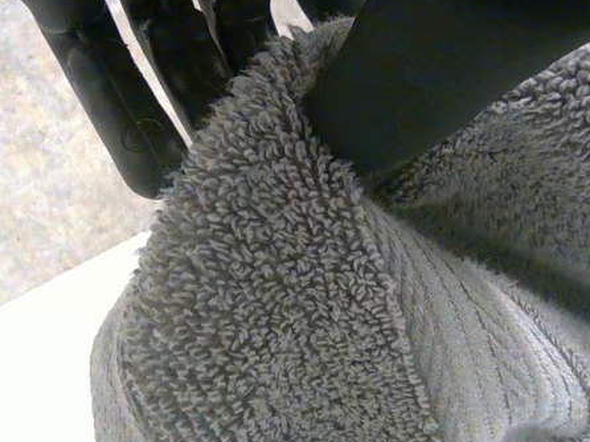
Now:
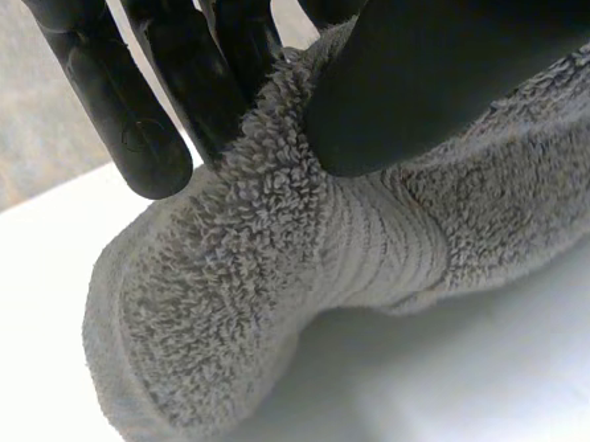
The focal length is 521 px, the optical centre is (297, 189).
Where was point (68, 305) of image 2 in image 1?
out of view
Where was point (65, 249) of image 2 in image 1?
[6, 389]
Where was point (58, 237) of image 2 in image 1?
out of view
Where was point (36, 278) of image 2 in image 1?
out of view
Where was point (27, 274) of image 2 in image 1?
out of view
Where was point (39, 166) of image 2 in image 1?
out of view
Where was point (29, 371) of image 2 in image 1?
out of view
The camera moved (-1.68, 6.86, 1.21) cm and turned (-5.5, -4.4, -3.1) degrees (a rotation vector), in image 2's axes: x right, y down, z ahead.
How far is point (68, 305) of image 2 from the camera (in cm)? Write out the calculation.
Match in image 1: out of view, so can't triangulate
Depth ≈ 43.2 cm
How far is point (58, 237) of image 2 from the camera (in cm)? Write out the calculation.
Match in image 1: out of view, so can't triangulate
Depth ≈ 54.3 cm
